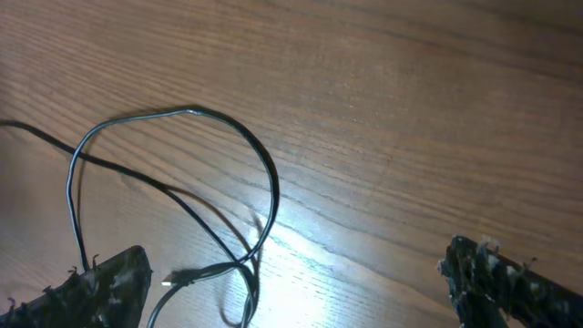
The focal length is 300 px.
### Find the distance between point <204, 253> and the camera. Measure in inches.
It's about 11.5 in away.

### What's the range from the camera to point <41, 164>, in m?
Close to 0.346 m.

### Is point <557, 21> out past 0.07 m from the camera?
Yes

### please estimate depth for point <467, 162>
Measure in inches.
8.3 in.

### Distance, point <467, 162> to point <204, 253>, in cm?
I get 24.4 cm.

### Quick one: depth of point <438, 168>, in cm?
21.7 cm from the camera.

